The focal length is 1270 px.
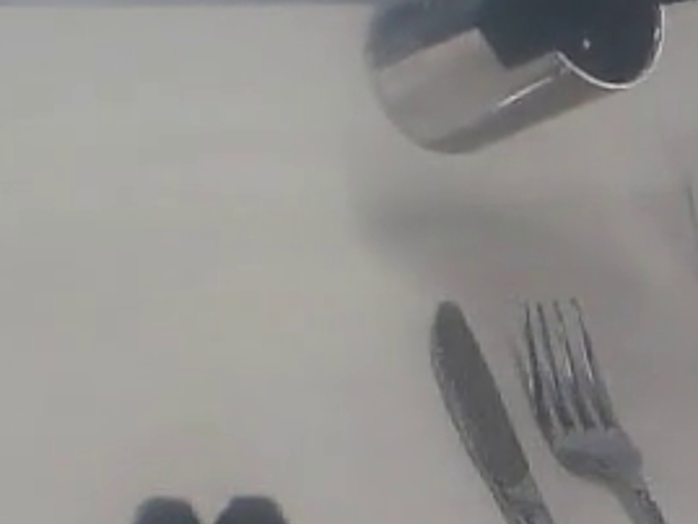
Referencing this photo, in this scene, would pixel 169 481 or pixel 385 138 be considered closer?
pixel 169 481

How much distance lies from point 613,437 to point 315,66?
11.16 inches

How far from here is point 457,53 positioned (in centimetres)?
39.7

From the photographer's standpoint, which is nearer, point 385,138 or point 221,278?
point 221,278

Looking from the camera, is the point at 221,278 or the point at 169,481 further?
the point at 221,278

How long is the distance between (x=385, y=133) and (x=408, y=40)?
0.508 feet

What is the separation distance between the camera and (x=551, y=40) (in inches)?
14.82

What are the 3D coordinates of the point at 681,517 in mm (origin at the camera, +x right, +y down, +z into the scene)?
(95, 74, 383)

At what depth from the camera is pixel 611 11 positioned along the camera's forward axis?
0.37 metres

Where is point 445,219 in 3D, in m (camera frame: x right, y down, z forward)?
(0.038, -0.017, 0.511)

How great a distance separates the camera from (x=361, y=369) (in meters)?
0.43

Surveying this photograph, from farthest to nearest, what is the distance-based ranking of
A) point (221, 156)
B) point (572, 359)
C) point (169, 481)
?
point (221, 156), point (572, 359), point (169, 481)

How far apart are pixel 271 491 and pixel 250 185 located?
7.15 inches

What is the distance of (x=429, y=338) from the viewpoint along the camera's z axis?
0.45 meters

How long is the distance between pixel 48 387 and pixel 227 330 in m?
0.07

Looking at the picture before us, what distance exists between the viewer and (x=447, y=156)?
1.788ft

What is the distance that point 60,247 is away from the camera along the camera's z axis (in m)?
0.48

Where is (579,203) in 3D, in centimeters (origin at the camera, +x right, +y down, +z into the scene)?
(9.2, -2.3, 52.8)

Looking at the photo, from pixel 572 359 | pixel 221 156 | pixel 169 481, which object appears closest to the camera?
pixel 169 481

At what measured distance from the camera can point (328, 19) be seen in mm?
675

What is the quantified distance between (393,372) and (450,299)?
48 mm

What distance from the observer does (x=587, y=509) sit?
383 mm

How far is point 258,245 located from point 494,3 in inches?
5.85
